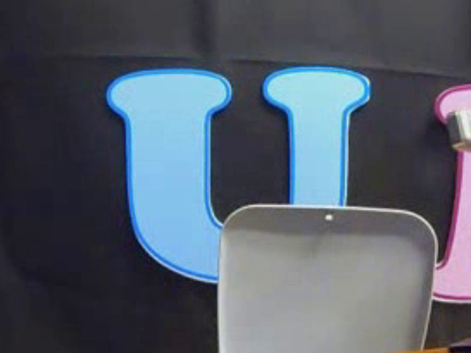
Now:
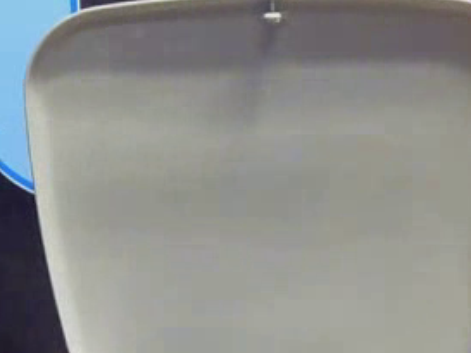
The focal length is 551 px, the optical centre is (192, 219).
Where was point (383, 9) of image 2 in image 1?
[372, 216]
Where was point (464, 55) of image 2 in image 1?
[404, 234]
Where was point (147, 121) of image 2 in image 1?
[272, 254]
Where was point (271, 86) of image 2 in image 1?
[324, 244]
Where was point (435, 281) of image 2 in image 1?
[387, 326]
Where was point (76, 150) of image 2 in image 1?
[239, 263]
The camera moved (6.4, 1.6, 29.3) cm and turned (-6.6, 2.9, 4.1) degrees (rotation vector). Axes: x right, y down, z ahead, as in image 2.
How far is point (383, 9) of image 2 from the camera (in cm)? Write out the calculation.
In image 1: (372, 216)
Lens distortion: too large to triangulate
Estimated depth ~ 17.2 cm
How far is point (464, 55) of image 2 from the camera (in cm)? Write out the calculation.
In image 1: (404, 234)
Lens distortion: too large to triangulate
Estimated depth ~ 17.3 cm
